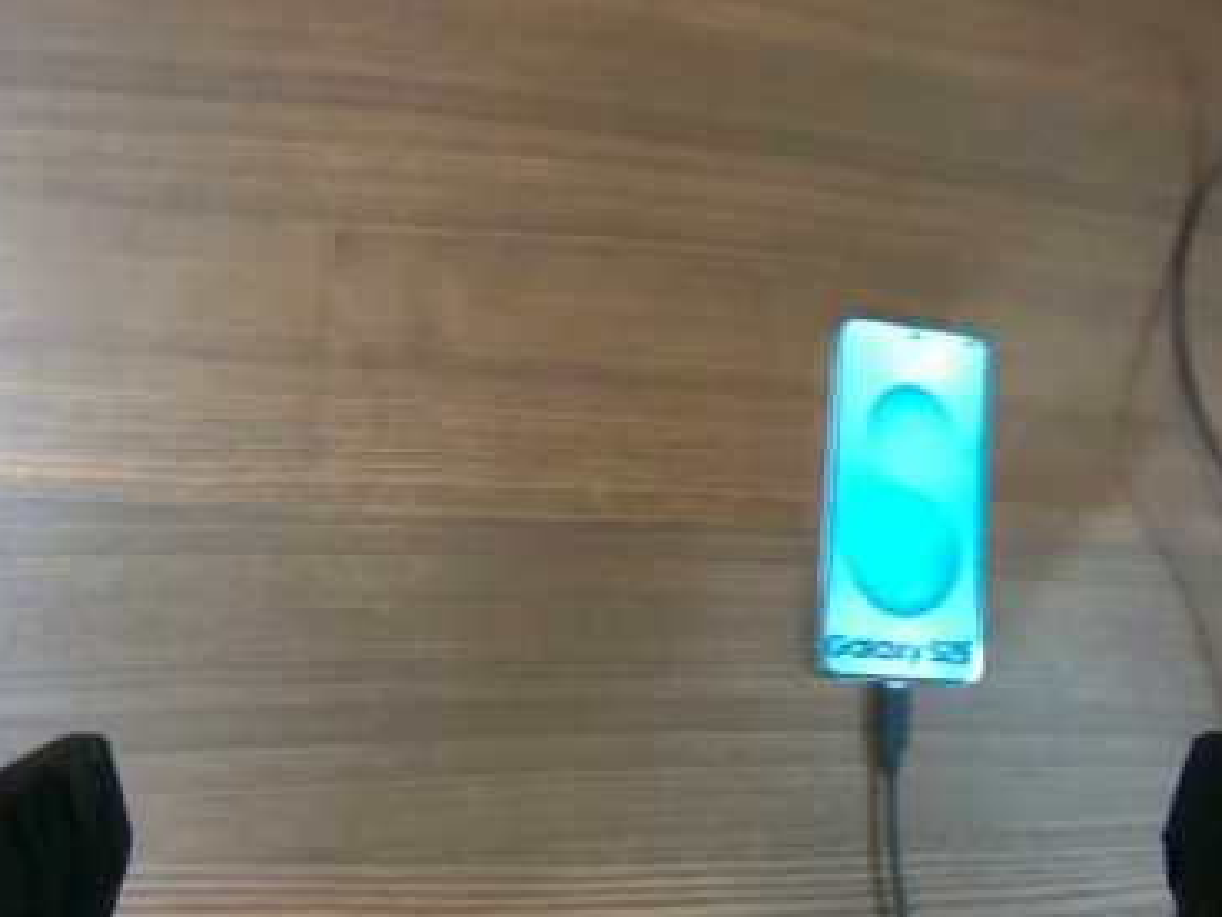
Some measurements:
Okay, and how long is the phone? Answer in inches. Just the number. 5.6
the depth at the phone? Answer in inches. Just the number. 17.1
